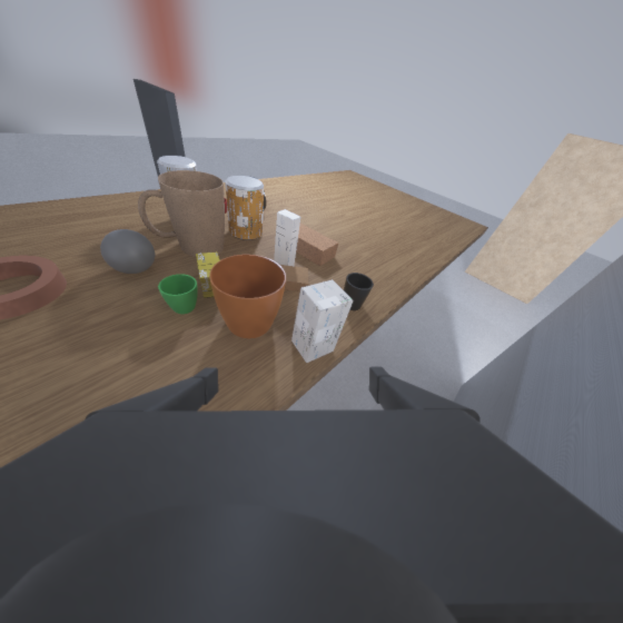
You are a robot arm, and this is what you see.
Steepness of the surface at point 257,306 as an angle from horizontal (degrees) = 87
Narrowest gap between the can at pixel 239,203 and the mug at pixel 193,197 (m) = 0.02
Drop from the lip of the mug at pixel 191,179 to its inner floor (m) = 0.11
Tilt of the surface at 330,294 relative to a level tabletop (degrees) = 0
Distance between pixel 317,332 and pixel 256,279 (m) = 0.14
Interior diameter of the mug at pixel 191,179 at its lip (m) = 0.09
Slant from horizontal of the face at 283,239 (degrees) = 90
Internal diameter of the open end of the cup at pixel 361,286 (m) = 0.04
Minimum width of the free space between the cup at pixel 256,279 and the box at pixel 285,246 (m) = 0.11
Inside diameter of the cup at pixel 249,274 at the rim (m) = 0.09
